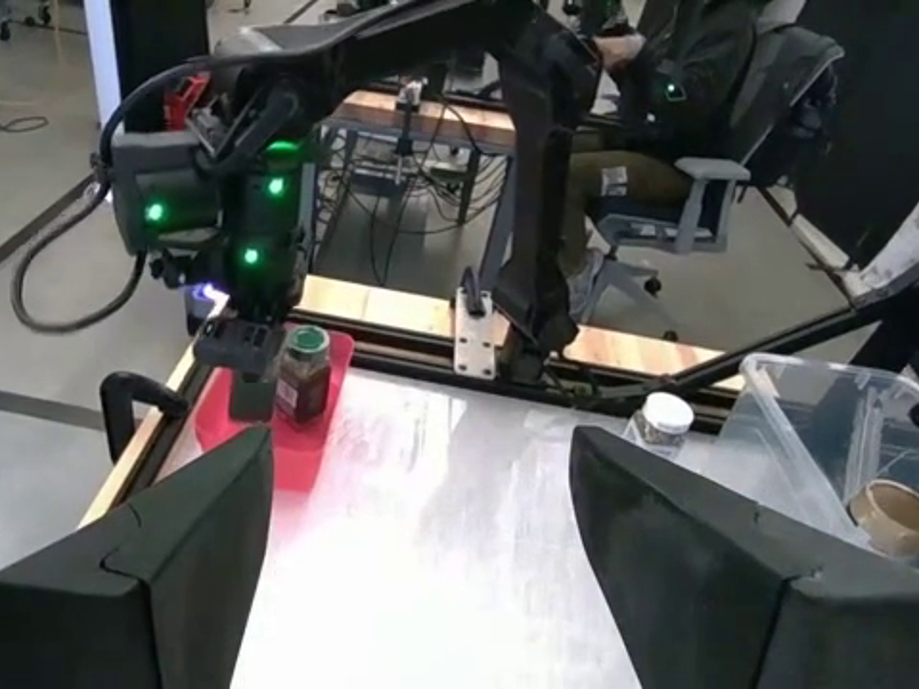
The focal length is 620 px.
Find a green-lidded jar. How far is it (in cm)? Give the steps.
Position in the image: (301, 399)
Edge pixels: (298, 423), (310, 326)
Size in the image = sqrt((310 - 298)**2 + (423 - 326)**2) = 98 px
Physical size ~ 10.2 cm
Depth = focal length * physical size / size in the image = 620 * 10.2 / 98 = 64.5 cm
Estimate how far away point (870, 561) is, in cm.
6.2
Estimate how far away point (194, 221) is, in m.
0.427
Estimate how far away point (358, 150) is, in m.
2.708
